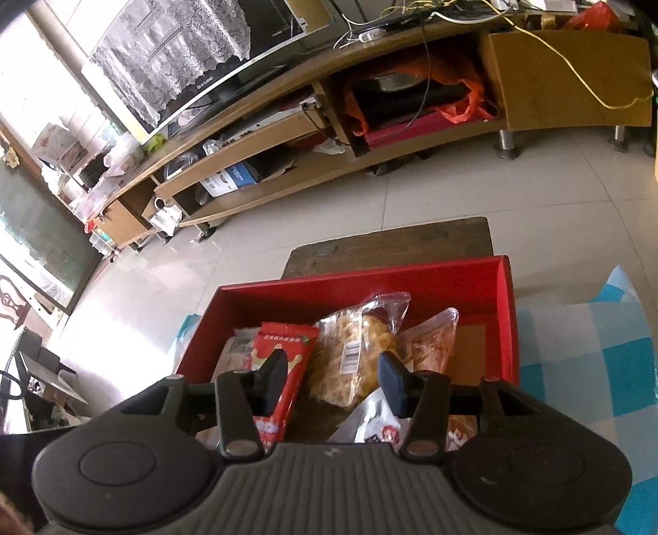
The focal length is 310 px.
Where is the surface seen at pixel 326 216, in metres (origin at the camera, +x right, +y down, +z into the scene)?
(-0.016, -0.202, 0.873)

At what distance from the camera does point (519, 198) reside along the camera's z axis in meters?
0.598

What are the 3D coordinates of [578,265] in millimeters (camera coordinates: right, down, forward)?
(474, -39, 447)

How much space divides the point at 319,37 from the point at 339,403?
3.535 ft

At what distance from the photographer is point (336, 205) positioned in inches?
34.56

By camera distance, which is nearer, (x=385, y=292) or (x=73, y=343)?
(x=385, y=292)

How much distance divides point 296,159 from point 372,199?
295mm

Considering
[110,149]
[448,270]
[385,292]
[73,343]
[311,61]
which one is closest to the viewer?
[448,270]

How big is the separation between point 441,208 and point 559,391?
1.943 ft

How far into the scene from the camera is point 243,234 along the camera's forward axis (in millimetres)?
1035

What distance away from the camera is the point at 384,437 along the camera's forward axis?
18.0cm

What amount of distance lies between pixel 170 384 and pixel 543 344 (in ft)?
0.803

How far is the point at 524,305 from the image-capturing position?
47.1cm

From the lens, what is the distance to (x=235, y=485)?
4.4 cm

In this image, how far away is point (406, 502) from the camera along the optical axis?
0.041 m

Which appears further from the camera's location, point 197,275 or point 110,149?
point 110,149

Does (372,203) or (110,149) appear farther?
(110,149)

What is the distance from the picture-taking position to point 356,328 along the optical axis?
0.795 feet

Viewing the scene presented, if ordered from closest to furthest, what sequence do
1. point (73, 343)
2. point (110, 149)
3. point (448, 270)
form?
point (448, 270) → point (110, 149) → point (73, 343)

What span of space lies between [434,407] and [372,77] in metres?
0.763

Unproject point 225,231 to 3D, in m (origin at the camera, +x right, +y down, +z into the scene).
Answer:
(-0.404, -0.209, 1.115)

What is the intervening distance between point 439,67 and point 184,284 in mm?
1074

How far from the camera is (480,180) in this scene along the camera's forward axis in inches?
26.73
